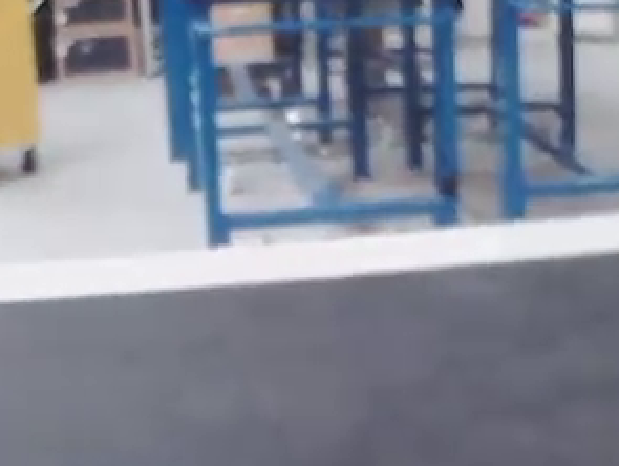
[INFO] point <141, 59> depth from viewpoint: 7.273 metres
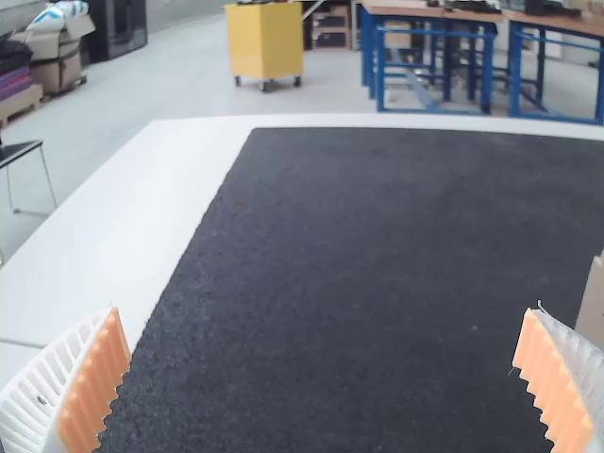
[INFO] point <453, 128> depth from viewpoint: 0.998 metres
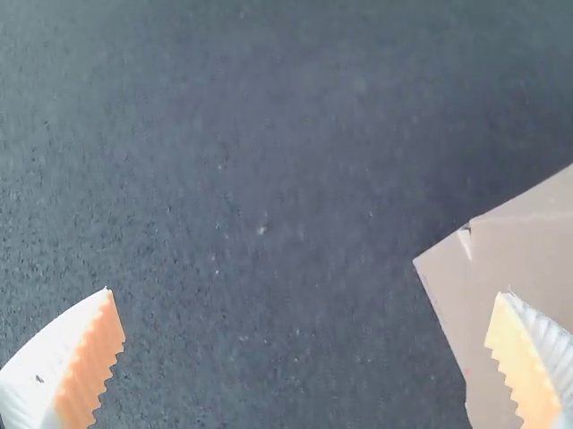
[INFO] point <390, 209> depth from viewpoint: 0.305 metres
